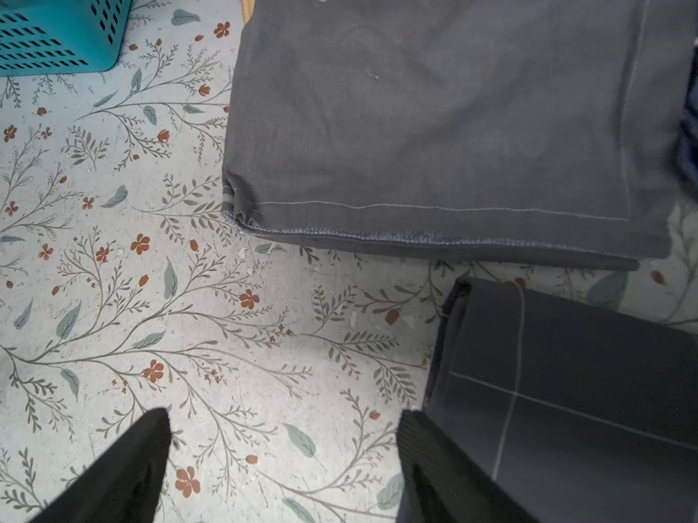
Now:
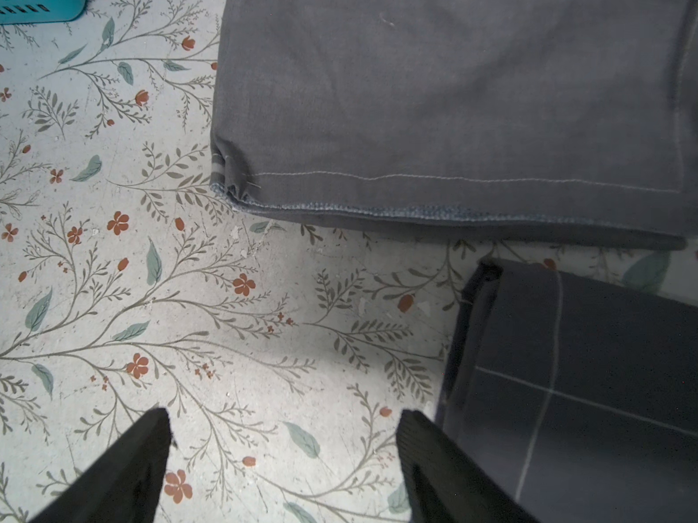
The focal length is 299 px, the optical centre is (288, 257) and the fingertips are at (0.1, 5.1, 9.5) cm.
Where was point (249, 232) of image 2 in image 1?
[254, 253]
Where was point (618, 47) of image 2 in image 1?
[569, 97]
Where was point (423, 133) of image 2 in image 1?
[404, 168]
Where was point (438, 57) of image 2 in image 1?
[417, 103]
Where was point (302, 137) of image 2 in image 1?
[301, 171]
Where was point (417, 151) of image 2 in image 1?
[399, 184]
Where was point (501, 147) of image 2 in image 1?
[471, 180]
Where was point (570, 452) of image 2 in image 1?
[535, 450]
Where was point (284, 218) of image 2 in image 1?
[284, 241]
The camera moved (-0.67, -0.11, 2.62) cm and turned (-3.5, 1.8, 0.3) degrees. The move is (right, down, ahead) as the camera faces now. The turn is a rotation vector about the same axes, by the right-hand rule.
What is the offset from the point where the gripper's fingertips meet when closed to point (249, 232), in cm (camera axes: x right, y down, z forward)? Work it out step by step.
In image 1: (254, 253)
Lens distortion: small
With the camera's turn undone = (254, 253) rotated by (3.5, -1.8, -0.3) degrees = (244, 235)
Disparity in x = 244 − 249 = -5 px, too small to triangulate
Estimated depth ≈ 20.5 cm
Right of the camera = (x − centre x) × depth / focal length = (249 − 288) × 20.5 / 299 = -2.7 cm
Down from the camera = (y − centre y) × depth / focal length = (232 − 257) × 20.5 / 299 = -1.7 cm
From the fingertips = (right, down, depth) − fingertips = (-2.7, -1.7, 20.5) − (0.1, 5.1, 9.5) = (-2.8, -6.8, 11.0) cm
Is that point where the fingertips would close? no
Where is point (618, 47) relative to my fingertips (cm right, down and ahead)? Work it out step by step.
In image 1: (569, 97)
Lens distortion: small
With the camera's turn undone = (569, 97) rotated by (3.5, -1.8, -0.3) degrees = (560, 76)
Disparity in x = 560 − 618 = -58 px
Pixels from centre = 560 − 288 = 272 px
Depth = (focal length × move right − pixels from centre × move ahead) / disparity = (299 × (-0.67) − 272 × 2.62) / (-58) = (-200.33 − 712.64) / (-58) = -912.97 / (-58) = 15.7 cm
Right of the camera ≈ 17.5 cm
Down from the camera ≈ -10.3 cm
From the fingertips = (right, down, depth) − fingertips = (17.5, -10.3, 15.7) − (0.1, 5.1, 9.5) = (17.4, -15.4, 6.2) cm
Is that point where the fingertips would close? no
